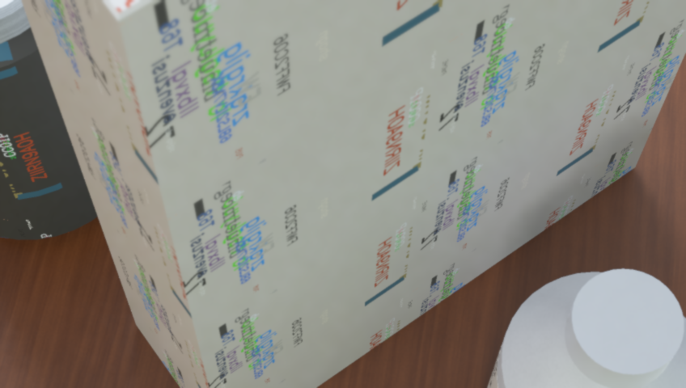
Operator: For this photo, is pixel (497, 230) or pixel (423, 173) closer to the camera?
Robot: Pixel (423, 173)
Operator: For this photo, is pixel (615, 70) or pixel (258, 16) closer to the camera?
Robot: Pixel (258, 16)
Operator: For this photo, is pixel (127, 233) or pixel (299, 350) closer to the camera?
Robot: Pixel (127, 233)
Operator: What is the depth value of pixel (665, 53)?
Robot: 17.6 inches
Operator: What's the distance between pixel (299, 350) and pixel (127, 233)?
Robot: 3.5 inches
